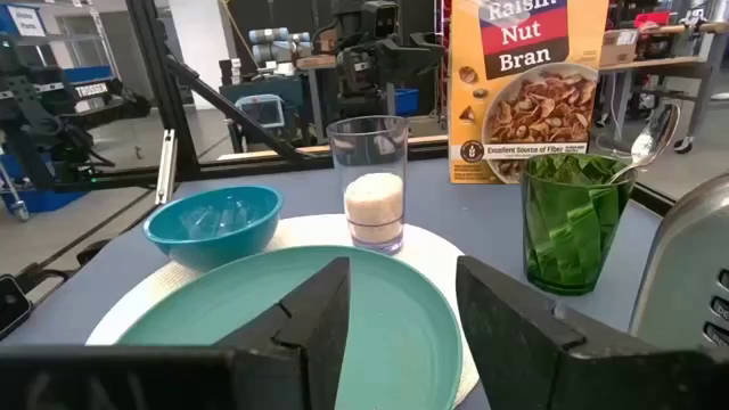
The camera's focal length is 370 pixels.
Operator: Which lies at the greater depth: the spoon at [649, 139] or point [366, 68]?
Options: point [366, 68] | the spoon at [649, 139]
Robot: point [366, 68]
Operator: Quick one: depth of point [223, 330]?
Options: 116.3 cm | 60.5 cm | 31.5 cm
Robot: 31.5 cm
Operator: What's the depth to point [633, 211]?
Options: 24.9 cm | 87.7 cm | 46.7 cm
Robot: 46.7 cm
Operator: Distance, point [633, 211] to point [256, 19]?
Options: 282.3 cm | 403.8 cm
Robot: 403.8 cm
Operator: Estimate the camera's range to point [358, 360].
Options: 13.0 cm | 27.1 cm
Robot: 27.1 cm
